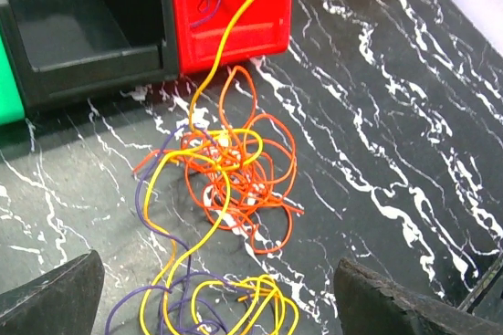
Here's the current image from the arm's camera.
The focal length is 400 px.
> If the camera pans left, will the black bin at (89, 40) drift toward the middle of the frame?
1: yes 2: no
1
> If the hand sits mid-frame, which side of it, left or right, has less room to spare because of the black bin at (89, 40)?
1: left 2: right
1
